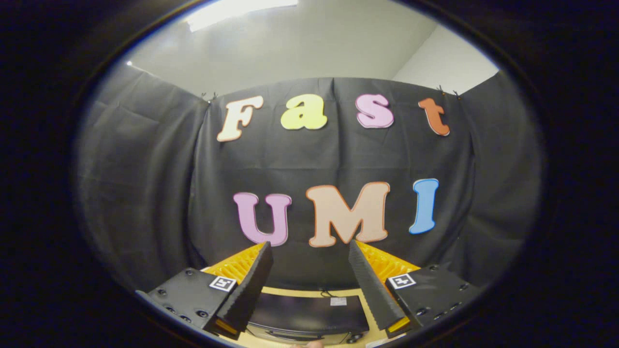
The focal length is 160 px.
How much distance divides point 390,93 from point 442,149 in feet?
1.475

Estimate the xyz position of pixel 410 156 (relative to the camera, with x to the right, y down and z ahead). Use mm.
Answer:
(452, -129, 637)

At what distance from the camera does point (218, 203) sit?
70.4 cm

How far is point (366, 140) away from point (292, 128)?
0.345m

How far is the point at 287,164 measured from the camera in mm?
679

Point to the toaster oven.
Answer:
(309, 314)

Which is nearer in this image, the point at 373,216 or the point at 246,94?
the point at 373,216

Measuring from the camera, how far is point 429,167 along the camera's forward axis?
0.625m

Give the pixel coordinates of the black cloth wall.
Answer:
[145,193]

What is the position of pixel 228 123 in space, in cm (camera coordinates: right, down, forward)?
(-46.9, -36.1, 73.6)

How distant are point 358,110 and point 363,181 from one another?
39.4 centimetres

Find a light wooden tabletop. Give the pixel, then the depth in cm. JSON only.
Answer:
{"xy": [309, 292], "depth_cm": 62.0}

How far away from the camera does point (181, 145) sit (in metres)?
0.647

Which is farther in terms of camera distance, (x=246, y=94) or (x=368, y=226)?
(x=246, y=94)

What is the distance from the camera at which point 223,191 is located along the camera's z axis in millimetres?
706

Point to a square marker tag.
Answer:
(223, 283)

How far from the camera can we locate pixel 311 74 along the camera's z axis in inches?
33.08

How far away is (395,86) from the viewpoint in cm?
67.3

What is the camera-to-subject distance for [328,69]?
823mm

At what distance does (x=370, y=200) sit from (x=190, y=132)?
105.8 cm
